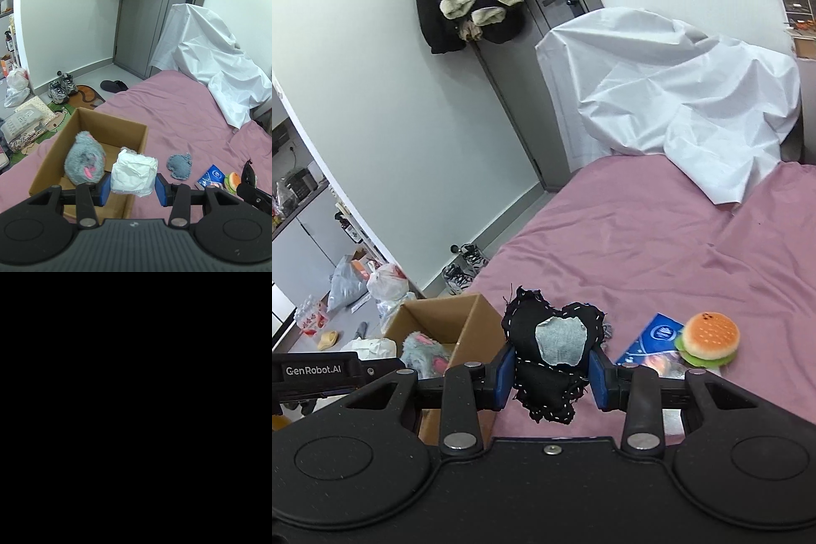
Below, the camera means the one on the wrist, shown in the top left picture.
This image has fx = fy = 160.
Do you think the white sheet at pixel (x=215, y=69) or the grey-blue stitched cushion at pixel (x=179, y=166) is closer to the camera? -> the grey-blue stitched cushion
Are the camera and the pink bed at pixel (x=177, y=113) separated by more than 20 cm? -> yes
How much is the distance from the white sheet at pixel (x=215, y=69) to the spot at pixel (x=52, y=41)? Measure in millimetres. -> approximately 1161 mm
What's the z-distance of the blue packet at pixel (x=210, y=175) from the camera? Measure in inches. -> approximately 12.9 in
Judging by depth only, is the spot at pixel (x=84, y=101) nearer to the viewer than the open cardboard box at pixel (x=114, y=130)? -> no
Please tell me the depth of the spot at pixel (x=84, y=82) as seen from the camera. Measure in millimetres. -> approximately 1324 mm
